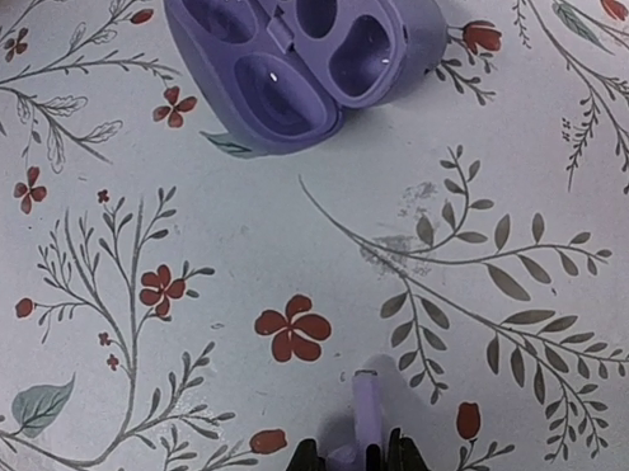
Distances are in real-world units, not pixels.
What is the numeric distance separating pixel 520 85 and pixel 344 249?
6.5cm

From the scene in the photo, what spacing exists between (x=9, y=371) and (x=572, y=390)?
163 millimetres

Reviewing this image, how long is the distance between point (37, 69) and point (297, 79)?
9.9 cm

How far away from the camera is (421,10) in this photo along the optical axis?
3.12 inches

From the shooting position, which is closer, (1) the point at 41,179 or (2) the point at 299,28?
(2) the point at 299,28

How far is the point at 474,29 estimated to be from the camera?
10.7 cm

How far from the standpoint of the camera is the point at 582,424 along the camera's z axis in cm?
8.9

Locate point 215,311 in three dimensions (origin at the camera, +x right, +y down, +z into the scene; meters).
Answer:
(-0.025, 0.019, 0.104)

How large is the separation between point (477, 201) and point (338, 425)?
64mm

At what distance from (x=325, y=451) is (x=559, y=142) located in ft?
0.326

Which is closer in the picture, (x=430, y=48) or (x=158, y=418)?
(x=430, y=48)

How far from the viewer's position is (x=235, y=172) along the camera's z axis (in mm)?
108

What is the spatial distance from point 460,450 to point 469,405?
1.2 centimetres

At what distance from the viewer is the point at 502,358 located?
9.5 cm

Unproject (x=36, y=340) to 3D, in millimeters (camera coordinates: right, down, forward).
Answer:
(-84, 31, 109)

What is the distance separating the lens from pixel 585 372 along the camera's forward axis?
0.091 metres

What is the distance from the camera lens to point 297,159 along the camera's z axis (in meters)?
0.107

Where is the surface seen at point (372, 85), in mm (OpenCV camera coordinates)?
(11, -30, 83)

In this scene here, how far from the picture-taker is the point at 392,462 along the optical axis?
0.256 feet

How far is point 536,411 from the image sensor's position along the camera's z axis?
92mm
